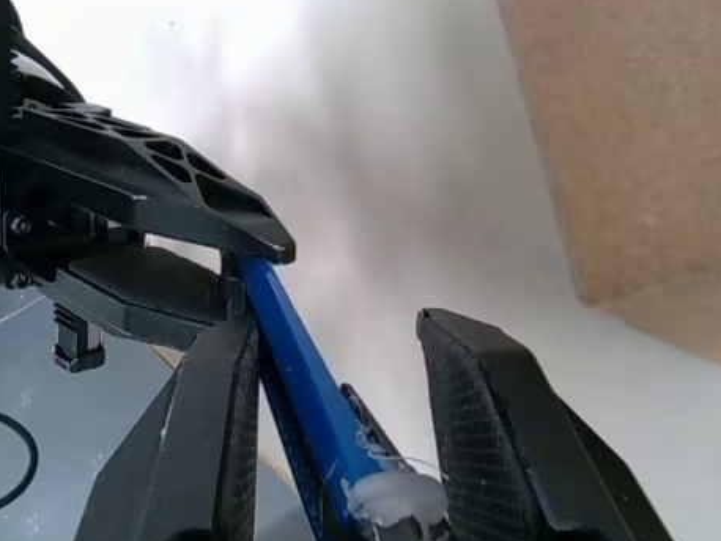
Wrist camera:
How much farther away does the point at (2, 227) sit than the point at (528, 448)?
Around 7.0 centimeters.
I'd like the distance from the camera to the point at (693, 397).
Around 12.1 centimeters.
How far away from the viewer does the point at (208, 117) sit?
Around 26.7 centimeters.
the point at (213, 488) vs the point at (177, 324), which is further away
The point at (177, 324).
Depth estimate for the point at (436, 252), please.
Around 17.4 centimeters.
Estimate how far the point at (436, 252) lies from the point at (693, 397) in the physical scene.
Around 7.3 centimeters.
